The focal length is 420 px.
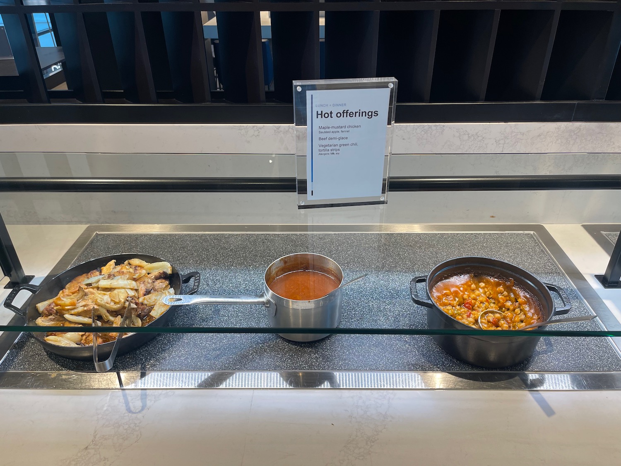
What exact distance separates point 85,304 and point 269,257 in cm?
29

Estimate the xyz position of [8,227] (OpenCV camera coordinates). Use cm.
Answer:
(-54, -1, 74)

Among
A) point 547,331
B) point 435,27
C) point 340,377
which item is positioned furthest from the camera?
point 435,27

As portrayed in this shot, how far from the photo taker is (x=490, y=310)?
2.02 ft

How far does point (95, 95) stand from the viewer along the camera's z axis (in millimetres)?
1353

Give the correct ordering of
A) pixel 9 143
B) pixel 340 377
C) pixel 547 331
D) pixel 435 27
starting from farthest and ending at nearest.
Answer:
1. pixel 9 143
2. pixel 435 27
3. pixel 340 377
4. pixel 547 331

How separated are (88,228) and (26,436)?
341 mm

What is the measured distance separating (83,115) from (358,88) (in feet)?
3.85

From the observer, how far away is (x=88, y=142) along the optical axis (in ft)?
4.76

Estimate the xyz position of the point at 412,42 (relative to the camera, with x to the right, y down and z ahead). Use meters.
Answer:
(0.32, -0.60, 1.32)

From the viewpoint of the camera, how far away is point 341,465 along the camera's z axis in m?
0.61

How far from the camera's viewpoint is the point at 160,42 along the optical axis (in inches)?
54.9

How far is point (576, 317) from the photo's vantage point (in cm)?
59

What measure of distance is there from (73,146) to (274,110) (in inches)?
28.3

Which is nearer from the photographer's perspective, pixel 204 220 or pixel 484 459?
pixel 484 459

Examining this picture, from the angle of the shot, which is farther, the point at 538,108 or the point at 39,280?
the point at 538,108

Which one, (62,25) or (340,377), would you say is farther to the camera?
(62,25)

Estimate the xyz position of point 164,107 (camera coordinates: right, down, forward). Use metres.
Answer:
(-0.47, -0.41, 1.36)

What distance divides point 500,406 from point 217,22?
1272 mm

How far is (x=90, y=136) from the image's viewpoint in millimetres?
1432

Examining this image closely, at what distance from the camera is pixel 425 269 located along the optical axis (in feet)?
2.28

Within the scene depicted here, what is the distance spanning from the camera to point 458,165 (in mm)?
765

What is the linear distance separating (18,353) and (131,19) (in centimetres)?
104
